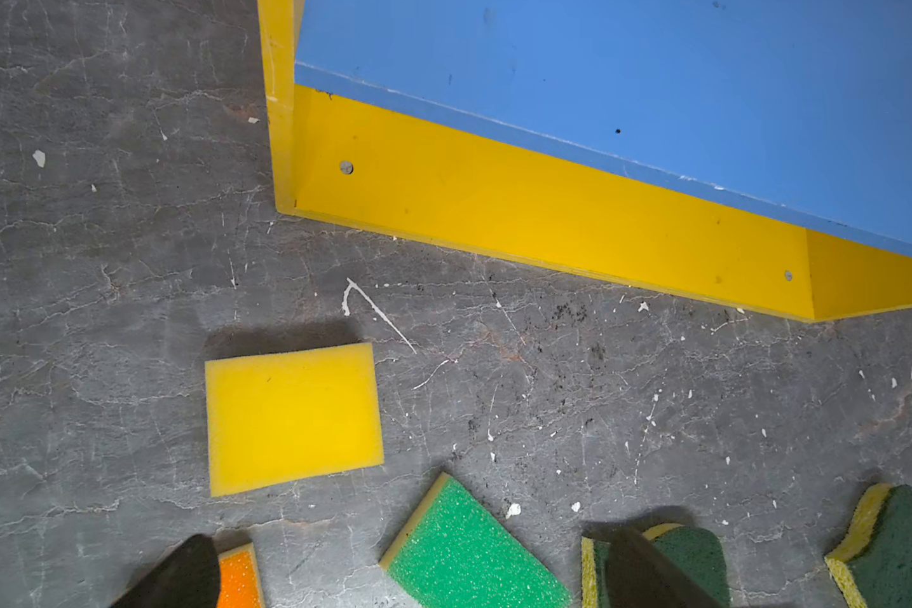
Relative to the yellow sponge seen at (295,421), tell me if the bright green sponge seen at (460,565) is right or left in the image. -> Right
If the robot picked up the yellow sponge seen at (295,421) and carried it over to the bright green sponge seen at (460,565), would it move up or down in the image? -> Down
